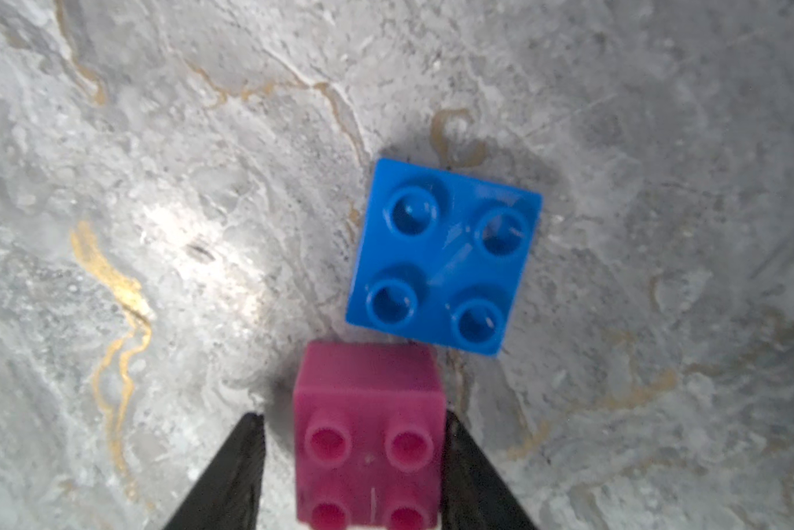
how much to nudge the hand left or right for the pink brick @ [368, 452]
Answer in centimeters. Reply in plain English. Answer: 0.3 cm right, approximately.
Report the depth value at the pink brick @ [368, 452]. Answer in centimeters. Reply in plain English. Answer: That's 8.1 cm.
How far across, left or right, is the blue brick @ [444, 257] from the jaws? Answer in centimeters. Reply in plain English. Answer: 1.9 cm right, approximately.
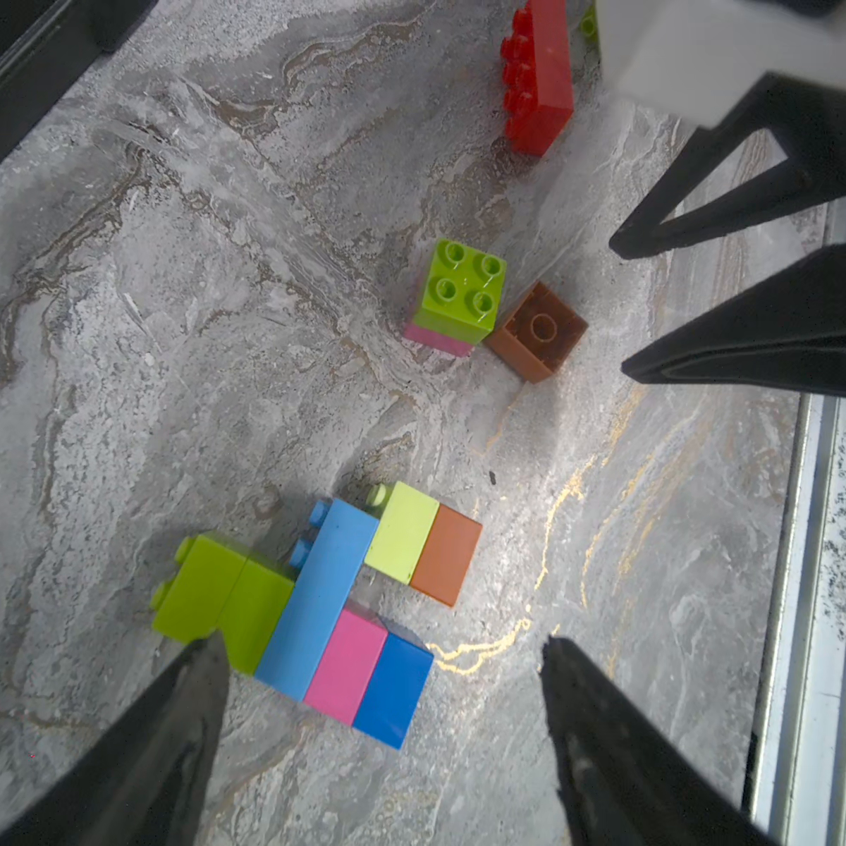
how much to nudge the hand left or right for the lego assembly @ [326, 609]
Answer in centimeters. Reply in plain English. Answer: 2.1 cm left, approximately.
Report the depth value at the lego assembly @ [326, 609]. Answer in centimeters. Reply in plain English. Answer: That's 16.9 cm.
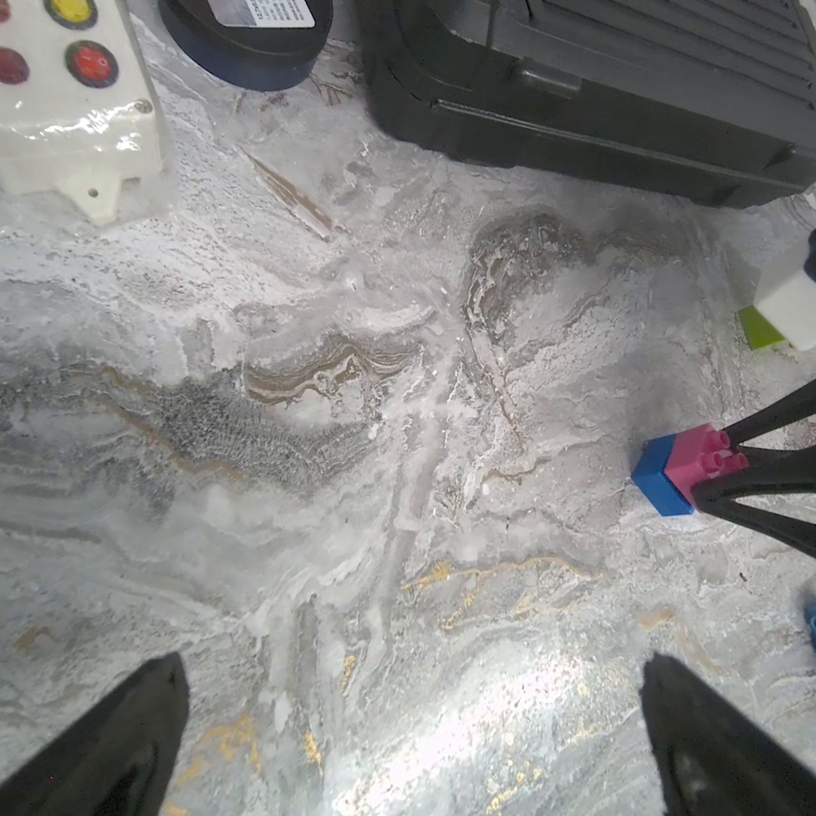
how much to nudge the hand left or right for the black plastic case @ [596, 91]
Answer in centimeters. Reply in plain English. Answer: 9.1 cm right, approximately.
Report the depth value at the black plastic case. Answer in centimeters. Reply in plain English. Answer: That's 24.4 cm.
